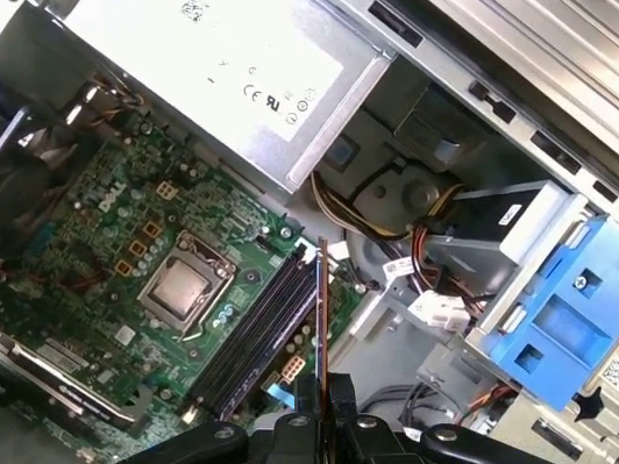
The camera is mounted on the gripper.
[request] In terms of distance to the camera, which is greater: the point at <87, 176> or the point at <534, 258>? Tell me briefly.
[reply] The point at <87, 176> is the more distant one.
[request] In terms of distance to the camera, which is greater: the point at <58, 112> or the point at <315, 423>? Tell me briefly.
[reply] The more distant is the point at <58, 112>.
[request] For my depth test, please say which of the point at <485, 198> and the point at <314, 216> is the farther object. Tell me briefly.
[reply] The point at <314, 216> is the farther one.
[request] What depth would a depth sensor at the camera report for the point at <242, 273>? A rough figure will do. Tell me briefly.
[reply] Depth: 0.35 meters.
